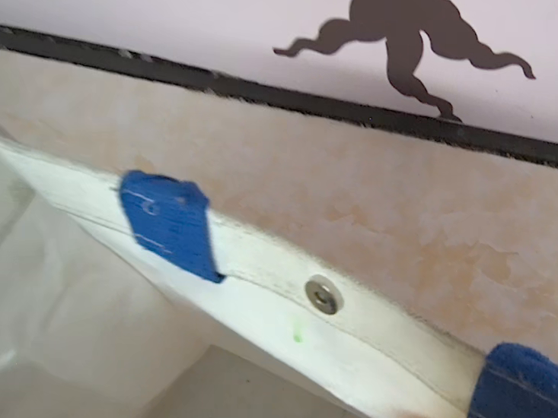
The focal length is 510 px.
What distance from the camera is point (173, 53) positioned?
0.60 meters

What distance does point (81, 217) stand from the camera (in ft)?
0.78

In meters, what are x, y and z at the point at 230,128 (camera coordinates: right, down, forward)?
(-0.040, -0.072, 0.526)

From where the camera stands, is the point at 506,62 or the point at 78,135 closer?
the point at 506,62

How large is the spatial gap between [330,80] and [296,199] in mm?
138

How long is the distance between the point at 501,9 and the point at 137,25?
1.243ft

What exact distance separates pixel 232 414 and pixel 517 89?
1.148 ft

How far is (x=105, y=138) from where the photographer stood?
21.72 inches

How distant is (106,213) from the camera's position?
0.22 m

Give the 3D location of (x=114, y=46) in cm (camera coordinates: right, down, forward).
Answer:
(-16.9, -16.8, 63.9)

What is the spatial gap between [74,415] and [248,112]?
302 millimetres

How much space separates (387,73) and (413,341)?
0.37 metres

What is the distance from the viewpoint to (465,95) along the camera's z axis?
0.47m

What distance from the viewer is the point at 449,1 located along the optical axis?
402mm

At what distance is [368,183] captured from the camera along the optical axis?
457 millimetres

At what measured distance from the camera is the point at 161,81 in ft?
1.96

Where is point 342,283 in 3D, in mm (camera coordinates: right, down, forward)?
(22, 23, 169)

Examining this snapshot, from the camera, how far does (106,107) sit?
1.883 ft

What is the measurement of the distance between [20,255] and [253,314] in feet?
0.33
